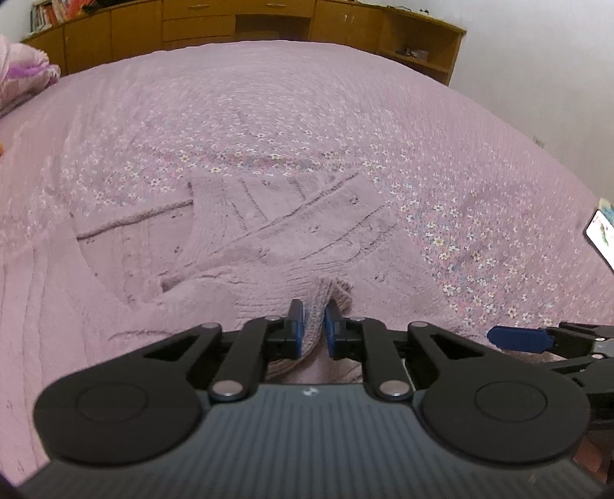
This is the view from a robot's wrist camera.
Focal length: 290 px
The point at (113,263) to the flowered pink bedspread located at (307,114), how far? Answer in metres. The real-world distance between the point at (113,263) and the flowered pink bedspread located at (307,114) is approximately 0.36 metres.
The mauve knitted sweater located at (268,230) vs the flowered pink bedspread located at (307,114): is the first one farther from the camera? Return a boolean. False
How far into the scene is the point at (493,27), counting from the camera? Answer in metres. The camera depth at the point at (493,27) is 1.25 metres.
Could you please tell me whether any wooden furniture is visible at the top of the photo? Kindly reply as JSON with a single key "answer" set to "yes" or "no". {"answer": "yes"}
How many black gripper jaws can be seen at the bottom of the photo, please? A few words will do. Two gripper jaws
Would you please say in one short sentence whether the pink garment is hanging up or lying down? The pink garment is lying down on the bed.
